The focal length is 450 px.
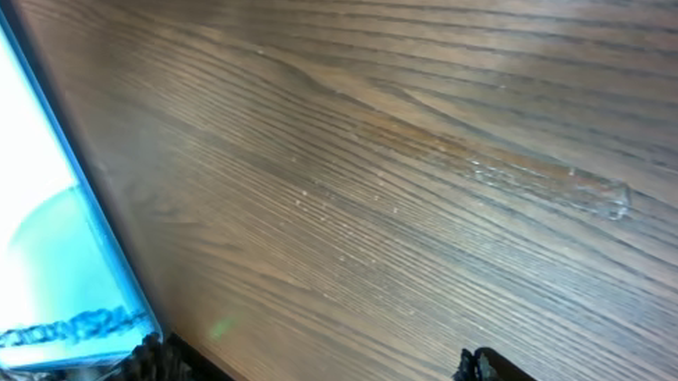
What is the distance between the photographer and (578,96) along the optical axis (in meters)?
0.172

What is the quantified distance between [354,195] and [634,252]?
13.7cm

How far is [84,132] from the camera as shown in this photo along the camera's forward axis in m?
0.438

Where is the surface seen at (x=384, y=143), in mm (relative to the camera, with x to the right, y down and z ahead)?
(23, -24, 234)

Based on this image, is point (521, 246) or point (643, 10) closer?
point (643, 10)

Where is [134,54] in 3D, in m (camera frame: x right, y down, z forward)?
(-0.151, -0.100, 0.330)

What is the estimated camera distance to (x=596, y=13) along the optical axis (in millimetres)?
158

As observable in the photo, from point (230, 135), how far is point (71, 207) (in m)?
0.183

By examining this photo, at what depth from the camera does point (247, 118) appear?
11.30 inches

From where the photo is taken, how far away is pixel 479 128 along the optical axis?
20.0 centimetres

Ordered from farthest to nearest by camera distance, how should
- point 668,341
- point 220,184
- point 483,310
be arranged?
point 220,184 → point 483,310 → point 668,341

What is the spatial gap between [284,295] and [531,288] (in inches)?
7.49

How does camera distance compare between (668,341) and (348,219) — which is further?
(348,219)

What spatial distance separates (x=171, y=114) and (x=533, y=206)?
10.13 inches

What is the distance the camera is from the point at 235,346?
0.438 m

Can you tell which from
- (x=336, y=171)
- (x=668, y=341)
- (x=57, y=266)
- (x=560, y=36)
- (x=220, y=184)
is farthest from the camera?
(x=220, y=184)

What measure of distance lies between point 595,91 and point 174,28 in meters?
0.244

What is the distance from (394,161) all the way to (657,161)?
0.365ft

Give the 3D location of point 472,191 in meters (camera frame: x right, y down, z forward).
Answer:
(0.063, 0.000, 0.215)

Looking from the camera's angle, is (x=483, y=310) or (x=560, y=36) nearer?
(x=560, y=36)

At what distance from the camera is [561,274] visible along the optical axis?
206mm

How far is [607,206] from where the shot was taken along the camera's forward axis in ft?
0.598

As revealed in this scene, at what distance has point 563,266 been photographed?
0.671 feet
